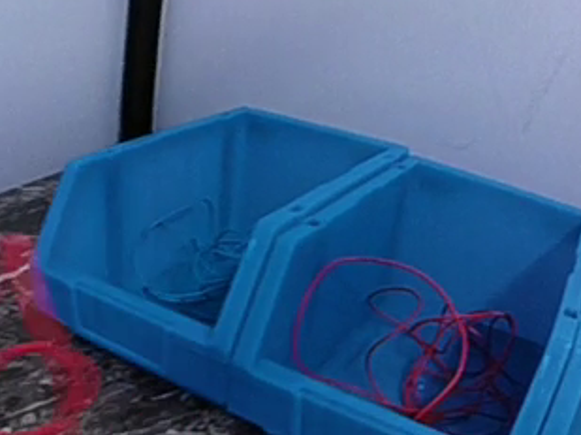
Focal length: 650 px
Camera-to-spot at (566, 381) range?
257 mm.
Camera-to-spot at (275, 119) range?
527 mm.
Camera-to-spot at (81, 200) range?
391 mm.
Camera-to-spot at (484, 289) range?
471 mm.
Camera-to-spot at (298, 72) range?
681 mm.
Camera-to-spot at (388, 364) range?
420 mm.
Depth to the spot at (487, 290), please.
470 mm.
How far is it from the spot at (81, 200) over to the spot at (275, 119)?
192 mm.
